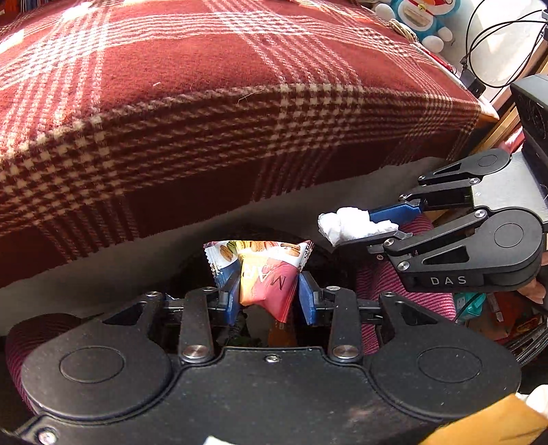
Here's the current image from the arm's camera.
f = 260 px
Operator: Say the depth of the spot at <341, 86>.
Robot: Approx. 18.9 centimetres
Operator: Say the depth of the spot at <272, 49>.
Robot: Approx. 18.8 centimetres
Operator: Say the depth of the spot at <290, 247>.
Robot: Approx. 15.9 centimetres
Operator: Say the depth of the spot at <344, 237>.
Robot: Approx. 19.2 centimetres
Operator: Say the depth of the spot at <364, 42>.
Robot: Approx. 27.4 centimetres
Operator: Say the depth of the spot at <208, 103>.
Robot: Approx. 14.8 centimetres
